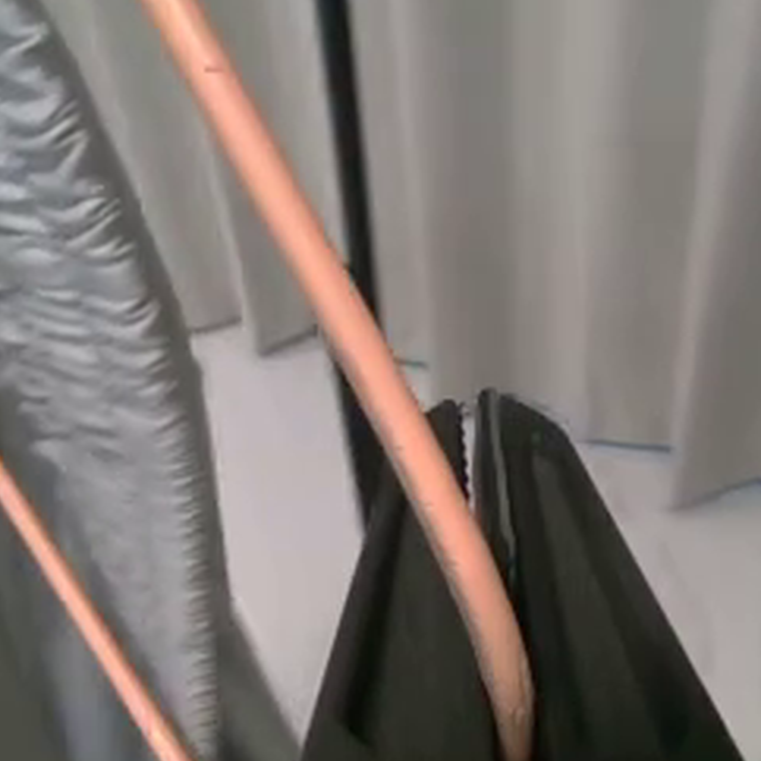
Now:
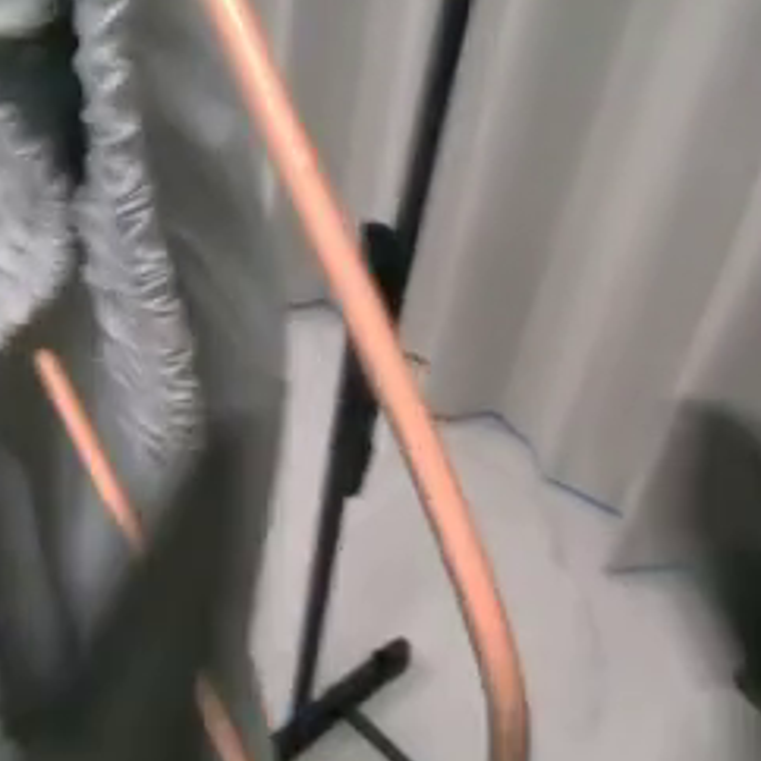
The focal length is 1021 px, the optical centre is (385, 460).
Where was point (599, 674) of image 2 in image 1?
[697, 619]
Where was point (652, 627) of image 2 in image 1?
[736, 554]
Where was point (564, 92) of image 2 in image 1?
[481, 56]
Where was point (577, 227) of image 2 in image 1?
[536, 184]
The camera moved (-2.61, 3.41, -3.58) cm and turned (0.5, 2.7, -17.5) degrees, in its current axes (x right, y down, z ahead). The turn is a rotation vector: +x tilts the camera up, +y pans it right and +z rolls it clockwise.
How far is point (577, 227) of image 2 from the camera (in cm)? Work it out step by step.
In image 1: (536, 184)
Lens distortion: small
With the camera's turn undone = (536, 184) rotated by (-0.5, -2.7, 17.5) degrees = (561, 246)
Parallax in y = 246 - 227 = 19 px
Pixels from centre = 246 - 460 = -214 px
Depth = (focal length · move down - pixels from centre · move ahead) / parallax = (1021 · 3.41 - (-214) · (-3.58)) / 19 = (3481.61 - 766.12) / 19 = 2715.49 / 19 = 142.9 cm
